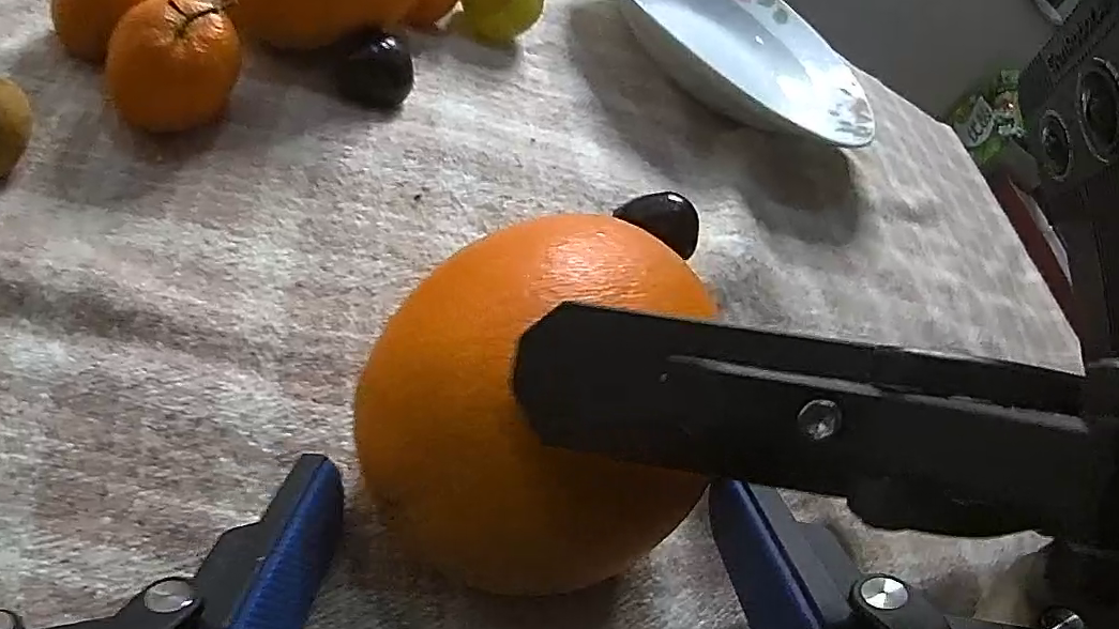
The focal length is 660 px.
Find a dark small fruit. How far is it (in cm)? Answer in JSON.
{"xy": [668, 215], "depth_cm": 18.9}
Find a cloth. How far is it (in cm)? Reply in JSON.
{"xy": [67, 428], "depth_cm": 10.7}
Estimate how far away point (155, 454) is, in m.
0.114
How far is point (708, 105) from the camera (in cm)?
28.8
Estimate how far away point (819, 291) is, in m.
0.249
